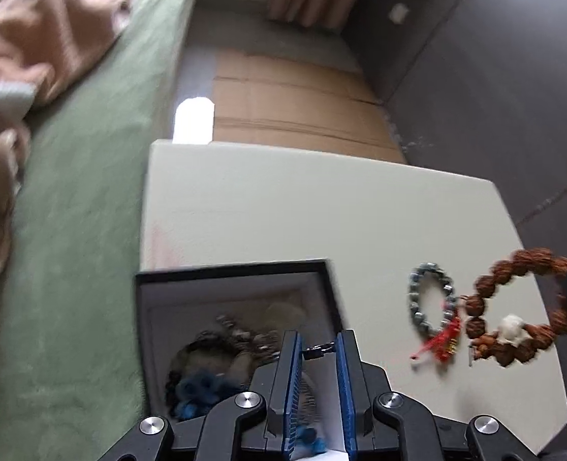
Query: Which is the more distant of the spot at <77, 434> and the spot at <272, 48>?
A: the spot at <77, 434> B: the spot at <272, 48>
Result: B
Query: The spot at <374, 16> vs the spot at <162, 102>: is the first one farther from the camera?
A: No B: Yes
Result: B
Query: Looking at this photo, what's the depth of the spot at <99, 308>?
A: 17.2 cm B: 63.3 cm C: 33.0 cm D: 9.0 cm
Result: A
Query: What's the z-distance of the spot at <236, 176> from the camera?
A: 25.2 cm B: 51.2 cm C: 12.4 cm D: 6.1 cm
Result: A
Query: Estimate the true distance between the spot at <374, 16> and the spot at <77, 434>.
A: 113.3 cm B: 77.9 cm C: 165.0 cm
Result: C
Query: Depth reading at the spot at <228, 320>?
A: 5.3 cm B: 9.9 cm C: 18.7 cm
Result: C
